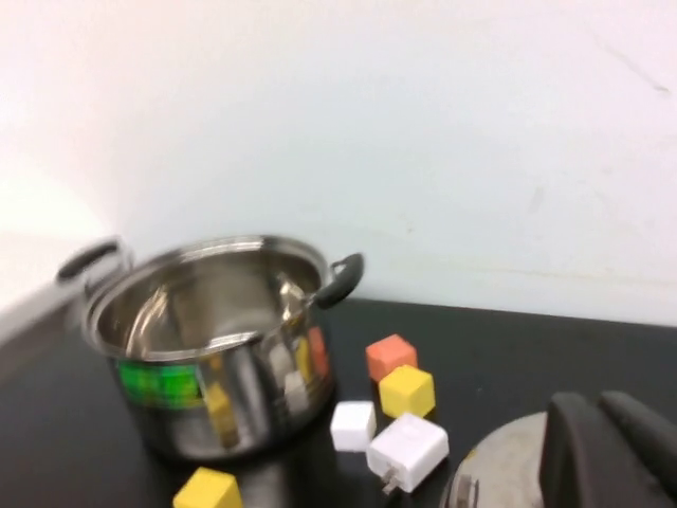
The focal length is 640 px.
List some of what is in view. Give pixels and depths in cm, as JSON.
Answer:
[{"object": "lid", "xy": [502, 466], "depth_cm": 47.8}]

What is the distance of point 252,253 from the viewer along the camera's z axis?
0.693 metres

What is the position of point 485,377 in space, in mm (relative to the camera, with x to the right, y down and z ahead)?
(142, 105, 614)

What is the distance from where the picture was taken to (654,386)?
22.36 inches

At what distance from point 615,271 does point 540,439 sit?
259 millimetres

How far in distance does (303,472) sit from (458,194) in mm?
349

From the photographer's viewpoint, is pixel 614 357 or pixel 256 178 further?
pixel 256 178

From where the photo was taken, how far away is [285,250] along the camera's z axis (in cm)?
67.7

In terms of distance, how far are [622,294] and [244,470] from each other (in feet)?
1.407

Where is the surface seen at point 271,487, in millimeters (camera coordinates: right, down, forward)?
(-53, 180, 529)

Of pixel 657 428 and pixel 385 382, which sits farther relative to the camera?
pixel 385 382

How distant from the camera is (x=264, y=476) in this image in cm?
54.0

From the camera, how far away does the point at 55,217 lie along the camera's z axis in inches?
40.31

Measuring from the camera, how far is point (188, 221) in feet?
2.951

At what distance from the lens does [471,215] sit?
2.366 ft

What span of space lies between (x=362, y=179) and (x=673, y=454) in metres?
0.679

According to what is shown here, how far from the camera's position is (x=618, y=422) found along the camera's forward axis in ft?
0.334

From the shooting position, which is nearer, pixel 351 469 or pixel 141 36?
pixel 351 469
